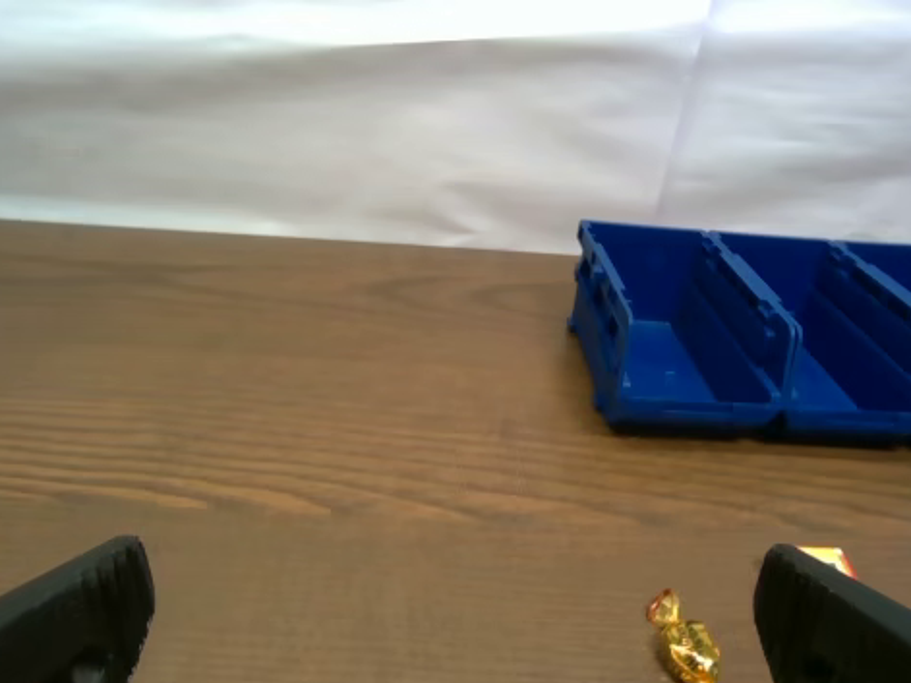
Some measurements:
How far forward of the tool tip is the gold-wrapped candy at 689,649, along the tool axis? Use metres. 0.110
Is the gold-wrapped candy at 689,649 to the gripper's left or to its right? right
